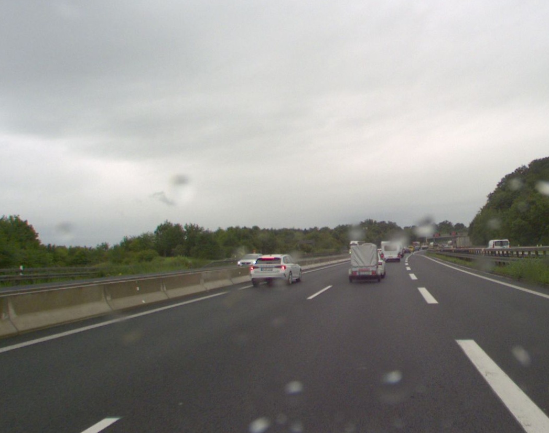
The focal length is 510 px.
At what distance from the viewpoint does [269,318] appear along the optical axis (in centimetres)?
1209

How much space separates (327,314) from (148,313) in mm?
4986

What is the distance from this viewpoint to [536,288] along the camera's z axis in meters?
17.0

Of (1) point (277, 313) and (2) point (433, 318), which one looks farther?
(1) point (277, 313)

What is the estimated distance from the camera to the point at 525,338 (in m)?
7.58

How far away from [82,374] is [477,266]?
32775 millimetres

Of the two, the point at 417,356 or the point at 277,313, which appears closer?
the point at 417,356

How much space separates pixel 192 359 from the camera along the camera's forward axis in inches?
300

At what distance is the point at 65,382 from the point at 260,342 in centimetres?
303

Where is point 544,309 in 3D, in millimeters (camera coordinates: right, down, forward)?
(6575, 2210, 11225)

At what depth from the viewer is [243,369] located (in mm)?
6728

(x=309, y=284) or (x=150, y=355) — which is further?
(x=309, y=284)

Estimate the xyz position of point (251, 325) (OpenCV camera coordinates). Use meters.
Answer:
(-0.39, 2.29, 10.97)

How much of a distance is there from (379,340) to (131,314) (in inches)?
308

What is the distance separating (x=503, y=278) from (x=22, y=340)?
788 inches

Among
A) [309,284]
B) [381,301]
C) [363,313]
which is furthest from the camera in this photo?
[309,284]

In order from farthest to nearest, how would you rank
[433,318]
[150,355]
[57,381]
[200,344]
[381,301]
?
[381,301] → [433,318] → [200,344] → [150,355] → [57,381]

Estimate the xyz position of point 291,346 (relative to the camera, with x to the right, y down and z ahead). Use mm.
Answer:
(338, 2080, 8241)

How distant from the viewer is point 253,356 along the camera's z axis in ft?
25.1

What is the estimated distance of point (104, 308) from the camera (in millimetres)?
14537

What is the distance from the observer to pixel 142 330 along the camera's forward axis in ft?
36.5

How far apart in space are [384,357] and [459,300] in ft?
26.9

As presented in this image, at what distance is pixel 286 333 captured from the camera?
9.64 metres
